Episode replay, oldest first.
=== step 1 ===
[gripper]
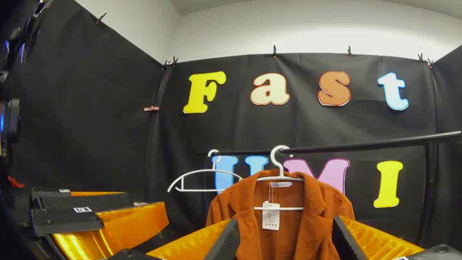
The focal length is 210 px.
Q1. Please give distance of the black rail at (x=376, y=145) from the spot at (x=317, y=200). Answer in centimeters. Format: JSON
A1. {"result_cm": 24.4}

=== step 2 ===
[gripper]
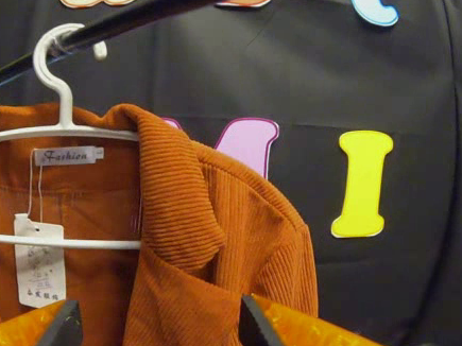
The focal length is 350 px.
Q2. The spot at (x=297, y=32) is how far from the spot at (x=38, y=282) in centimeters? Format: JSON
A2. {"result_cm": 91.4}

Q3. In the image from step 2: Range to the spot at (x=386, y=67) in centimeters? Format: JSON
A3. {"result_cm": 91.0}

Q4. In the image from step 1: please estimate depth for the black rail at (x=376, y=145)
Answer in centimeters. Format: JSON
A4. {"result_cm": 32.0}

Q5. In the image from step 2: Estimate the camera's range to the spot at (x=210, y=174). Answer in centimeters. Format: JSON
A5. {"result_cm": 27.2}

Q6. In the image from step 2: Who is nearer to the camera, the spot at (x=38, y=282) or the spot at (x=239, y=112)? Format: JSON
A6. {"result": "spot at (x=38, y=282)"}

